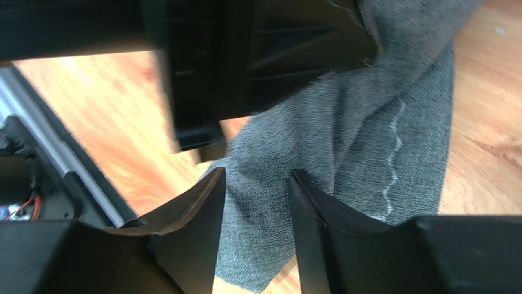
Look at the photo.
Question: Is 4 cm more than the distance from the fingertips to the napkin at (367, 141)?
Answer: No.

